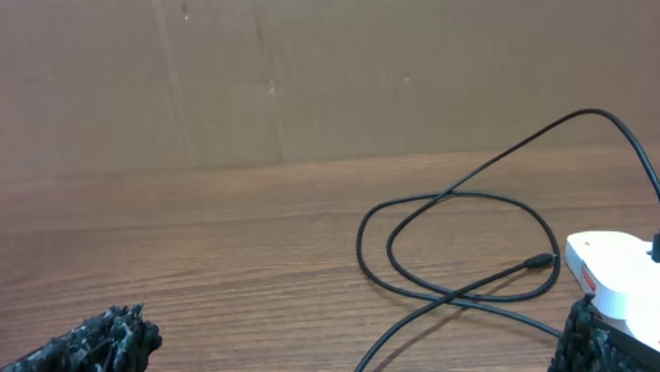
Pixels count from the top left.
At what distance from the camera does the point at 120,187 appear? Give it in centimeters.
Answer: Around 66 centimeters.
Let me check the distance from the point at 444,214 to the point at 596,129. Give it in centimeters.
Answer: Around 29 centimeters.
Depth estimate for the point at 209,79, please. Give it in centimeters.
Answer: Around 62 centimeters.
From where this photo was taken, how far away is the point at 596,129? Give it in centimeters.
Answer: Around 58 centimeters.
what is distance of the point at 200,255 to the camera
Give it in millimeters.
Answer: Around 463 millimeters.
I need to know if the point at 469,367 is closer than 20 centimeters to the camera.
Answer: No.
